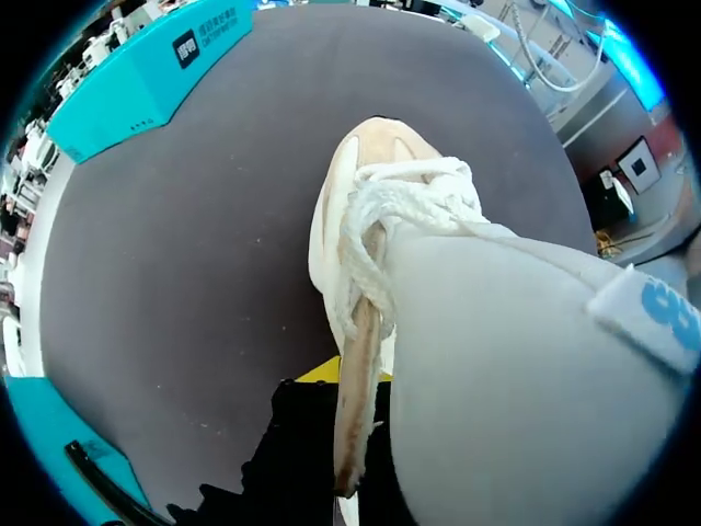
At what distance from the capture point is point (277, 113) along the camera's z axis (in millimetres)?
194

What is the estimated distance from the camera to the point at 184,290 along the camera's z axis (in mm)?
150

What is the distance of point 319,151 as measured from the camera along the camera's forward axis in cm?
18.5

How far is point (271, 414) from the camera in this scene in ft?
0.45

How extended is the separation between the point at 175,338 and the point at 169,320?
0.051 feet

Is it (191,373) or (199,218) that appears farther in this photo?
(199,218)

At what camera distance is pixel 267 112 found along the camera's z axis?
7.65 inches

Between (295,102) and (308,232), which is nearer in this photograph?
(308,232)

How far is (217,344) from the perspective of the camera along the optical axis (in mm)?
145

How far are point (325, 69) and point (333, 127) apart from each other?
128 millimetres

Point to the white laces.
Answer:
(404, 203)

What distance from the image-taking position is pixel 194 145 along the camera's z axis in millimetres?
181

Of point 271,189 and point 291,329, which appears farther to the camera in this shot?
point 271,189

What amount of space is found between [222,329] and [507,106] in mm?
482

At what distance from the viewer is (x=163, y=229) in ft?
0.52

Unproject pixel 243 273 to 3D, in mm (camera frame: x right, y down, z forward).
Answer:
(-76, 4, 158)

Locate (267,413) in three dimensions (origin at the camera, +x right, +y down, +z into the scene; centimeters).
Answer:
(-5.8, 10.5, 13.7)

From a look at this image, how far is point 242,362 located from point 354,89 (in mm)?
295
